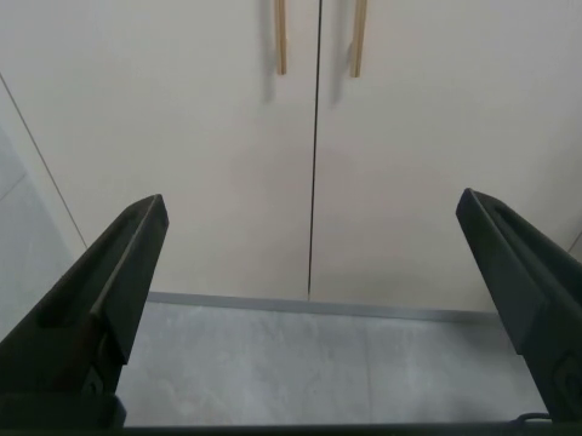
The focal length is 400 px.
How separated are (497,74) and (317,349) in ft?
1.771

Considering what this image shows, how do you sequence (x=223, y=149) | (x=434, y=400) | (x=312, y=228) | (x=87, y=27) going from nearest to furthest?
1. (x=87, y=27)
2. (x=223, y=149)
3. (x=312, y=228)
4. (x=434, y=400)

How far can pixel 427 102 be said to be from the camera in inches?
17.08

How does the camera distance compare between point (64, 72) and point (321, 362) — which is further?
point (321, 362)

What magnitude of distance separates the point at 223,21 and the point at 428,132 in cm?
25.6

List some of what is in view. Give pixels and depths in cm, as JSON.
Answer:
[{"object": "cabinet doors", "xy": [306, 144], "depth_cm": 48.3}]

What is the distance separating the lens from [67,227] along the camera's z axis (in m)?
0.607

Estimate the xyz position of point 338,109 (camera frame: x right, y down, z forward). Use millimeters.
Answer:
(54, -123, 447)

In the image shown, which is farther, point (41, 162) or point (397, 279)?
point (397, 279)

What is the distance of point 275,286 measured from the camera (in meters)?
0.676

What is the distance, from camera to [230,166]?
20.22 inches

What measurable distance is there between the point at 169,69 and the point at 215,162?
127mm

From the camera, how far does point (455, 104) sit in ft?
1.420

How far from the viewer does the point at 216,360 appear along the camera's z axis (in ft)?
2.364

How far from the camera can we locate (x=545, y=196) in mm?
507

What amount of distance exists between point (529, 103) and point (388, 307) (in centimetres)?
39.7

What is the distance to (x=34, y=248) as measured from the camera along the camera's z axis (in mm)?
558

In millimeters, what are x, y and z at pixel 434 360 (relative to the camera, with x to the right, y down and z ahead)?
(265, 263, 721)
